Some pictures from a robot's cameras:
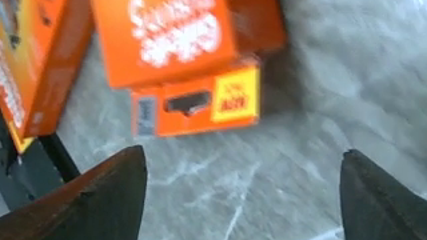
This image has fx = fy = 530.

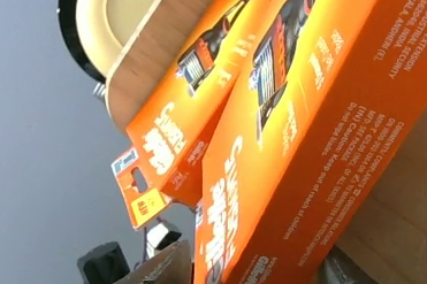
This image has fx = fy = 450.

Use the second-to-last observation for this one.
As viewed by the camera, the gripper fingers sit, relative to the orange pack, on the right.
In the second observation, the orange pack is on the right.
